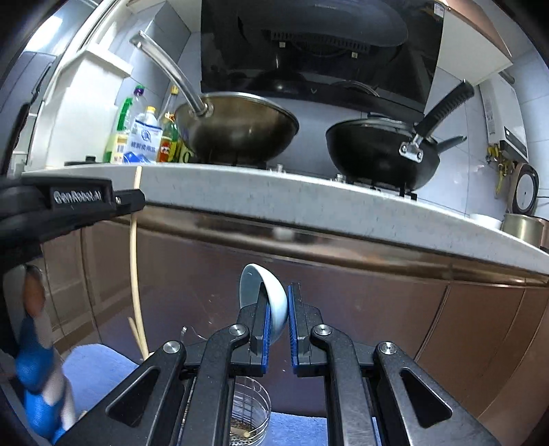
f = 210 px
Which one is more distant from the lens: point [292, 119] or the table seen at [309, 199]? -> point [292, 119]
what depth is the pale ceramic spoon seen at [278, 303] at
Report lengths in cm. -> 10.8
Tell me the distance between the pale ceramic spoon seen at [278, 303] and point [415, 259]. Report lengths in cm. -> 17.7
Quick one: depth of point [415, 259] in cm? -> 19.9
What is the depth value of point [124, 326] in cm? -> 25.8
Estimate how far from the lens point [164, 227] is. Report lengths in cm. -> 21.8
Which is farther out, point [148, 284] or point [388, 266]? -> point [148, 284]
What depth would a depth sensor at the camera report for point [208, 243] in cm? -> 21.6
